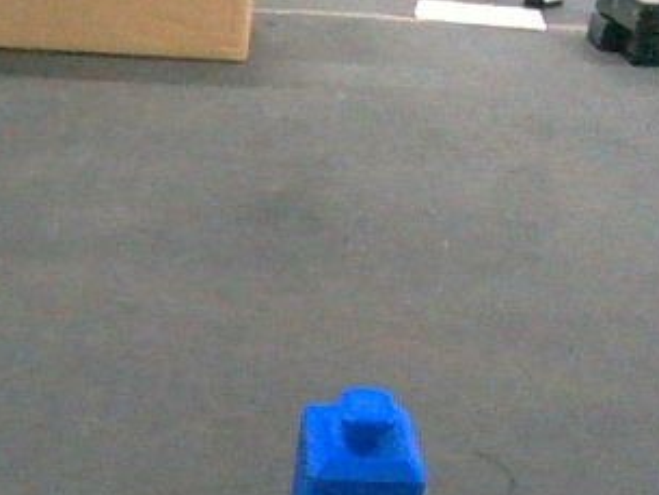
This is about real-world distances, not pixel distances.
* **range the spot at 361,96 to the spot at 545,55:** 40.3 centimeters
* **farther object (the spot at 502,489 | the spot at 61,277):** The spot at 61,277
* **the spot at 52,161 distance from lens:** 80.4 centimeters
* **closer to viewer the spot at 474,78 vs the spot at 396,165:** The spot at 396,165
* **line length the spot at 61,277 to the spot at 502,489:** 33.1 centimeters
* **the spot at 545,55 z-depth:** 136.8 centimeters
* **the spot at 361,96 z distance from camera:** 109.0 centimeters
